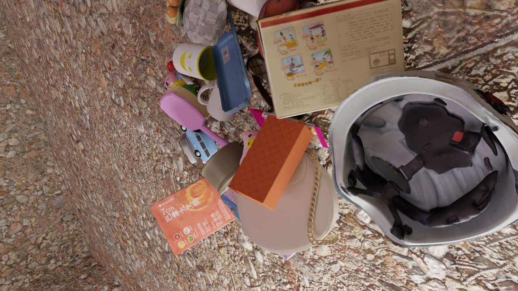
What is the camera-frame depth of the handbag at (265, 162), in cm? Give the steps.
Opposite edges: (293, 120), (251, 199)
Real span across the line of sight ~ 18.0 cm
Apparent span = sqrt((293 - 251)**2 + (199 - 120)**2) = 89 px
Focal length ~ 370 px
Distance = focal length * real span / apparent span = 370 * 18.0 / 89 = 74.8 cm
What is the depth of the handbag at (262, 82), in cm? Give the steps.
Opposite edges: (253, 55), (301, 120)
Real span across the line of sight ~ 16.7 cm
Apparent span = sqrt((301 - 253)**2 + (120 - 55)**2) = 81 px
Distance = focal length * real span / apparent span = 370 * 16.7 / 81 = 76.3 cm
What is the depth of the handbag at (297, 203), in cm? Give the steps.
Opposite edges: (245, 233), (331, 179)
Real span across the line of sight ~ 21.8 cm
Apparent span = sqrt((331 - 245)**2 + (233 - 179)**2) = 102 px
Distance = focal length * real span / apparent span = 370 * 21.8 / 102 = 79.1 cm
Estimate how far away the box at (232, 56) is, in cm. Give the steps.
Opposite edges: (227, 12), (248, 104)
Real span across the line of sight ~ 19.7 cm
Apparent span = sqrt((248 - 227)**2 + (104 - 12)**2) = 94 px
Distance = focal length * real span / apparent span = 370 * 19.7 / 94 = 77.5 cm
